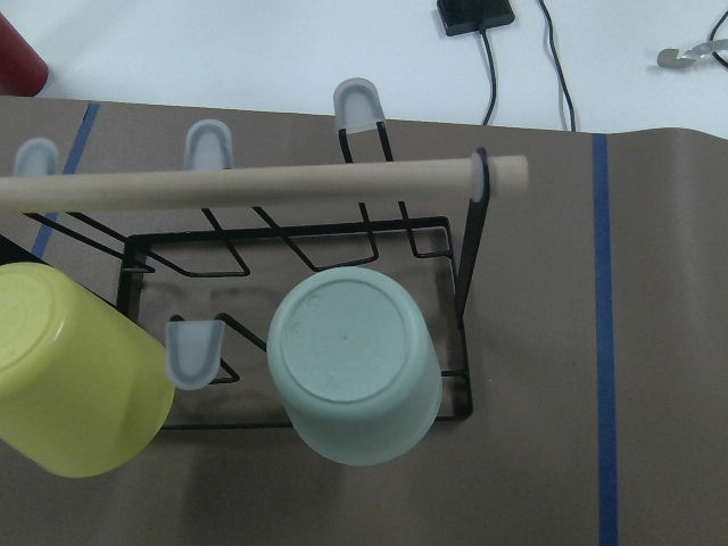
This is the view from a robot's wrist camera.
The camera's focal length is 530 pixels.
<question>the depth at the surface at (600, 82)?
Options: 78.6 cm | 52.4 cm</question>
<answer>52.4 cm</answer>
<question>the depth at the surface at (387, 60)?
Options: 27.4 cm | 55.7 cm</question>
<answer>55.7 cm</answer>
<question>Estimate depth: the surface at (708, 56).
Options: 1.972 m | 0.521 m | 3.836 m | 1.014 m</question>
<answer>0.521 m</answer>
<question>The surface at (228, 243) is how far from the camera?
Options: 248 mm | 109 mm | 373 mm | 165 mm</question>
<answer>373 mm</answer>
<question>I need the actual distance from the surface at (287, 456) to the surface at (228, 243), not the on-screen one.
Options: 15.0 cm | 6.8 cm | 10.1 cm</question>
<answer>15.0 cm</answer>
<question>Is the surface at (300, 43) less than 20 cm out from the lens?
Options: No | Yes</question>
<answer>No</answer>
